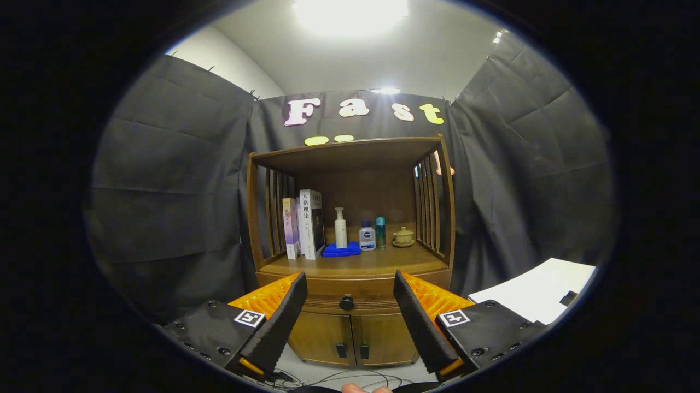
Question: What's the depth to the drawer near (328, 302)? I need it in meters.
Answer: I'd say 0.418 meters.

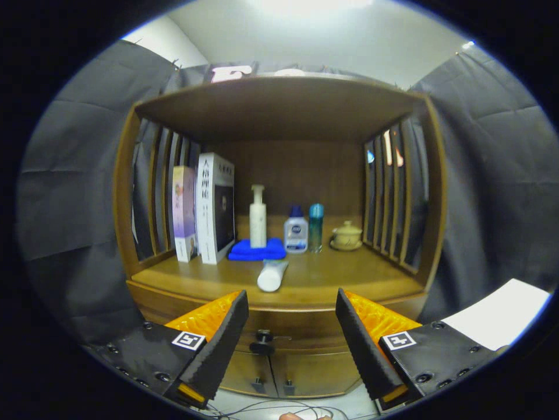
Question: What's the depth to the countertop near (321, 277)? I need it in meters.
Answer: I'd say 0.332 meters.

